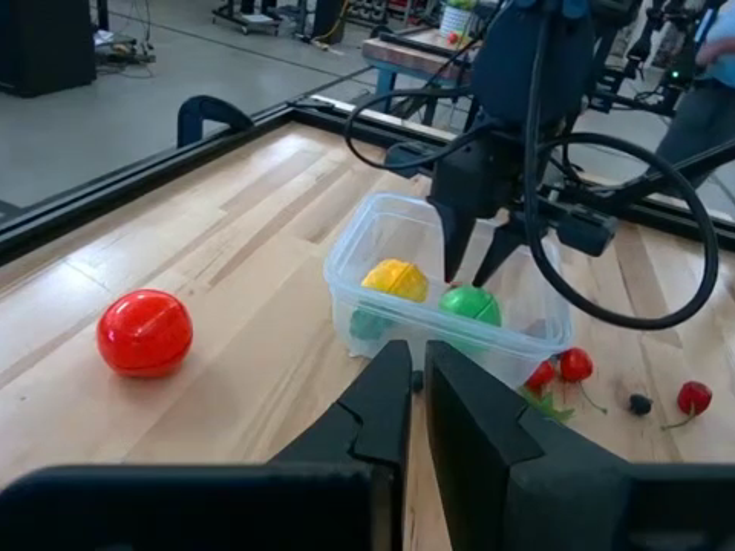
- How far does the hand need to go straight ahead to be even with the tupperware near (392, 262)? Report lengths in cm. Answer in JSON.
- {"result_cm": 27.3}
